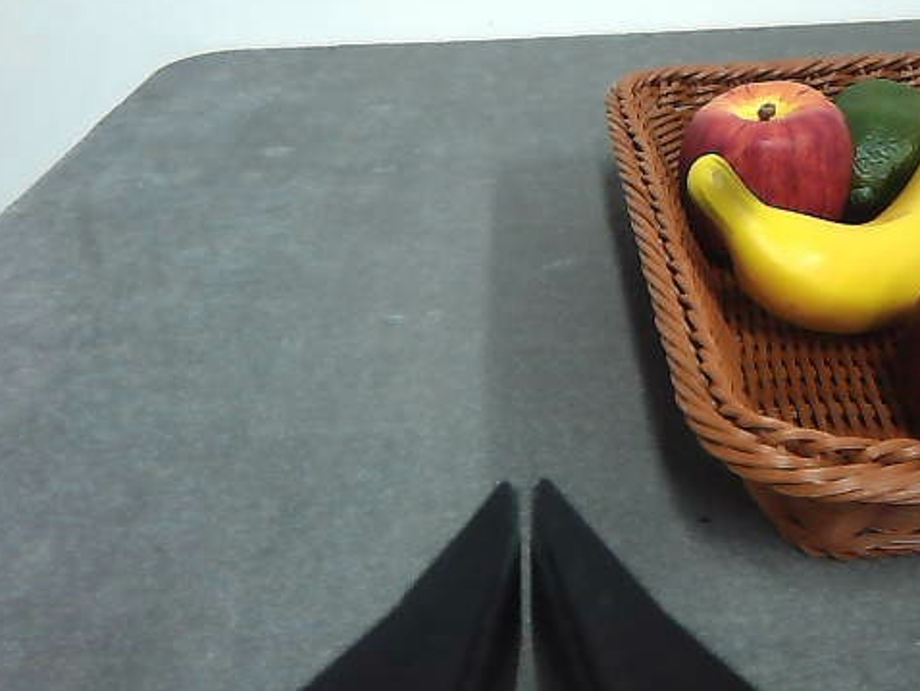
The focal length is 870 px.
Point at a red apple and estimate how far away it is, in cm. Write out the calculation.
Position in the image: (778, 131)
Opposite edges: (691, 120), (852, 160)
Size in pixels = sqrt((852 - 691)**2 + (160 - 120)**2) = 166 px
Actual size ~ 6.5 cm
Distance from the camera = focal length * actual size / size in pixels = 870 * 6.5 / 166 = 34.1 cm
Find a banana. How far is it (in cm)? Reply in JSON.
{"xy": [826, 276], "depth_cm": 29.5}
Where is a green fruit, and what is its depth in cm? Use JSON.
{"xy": [894, 122], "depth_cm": 37.7}
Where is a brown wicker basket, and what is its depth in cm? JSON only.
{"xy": [795, 407], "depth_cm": 29.9}
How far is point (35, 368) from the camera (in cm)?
34.6
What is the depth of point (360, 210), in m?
0.452
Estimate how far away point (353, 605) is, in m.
0.247
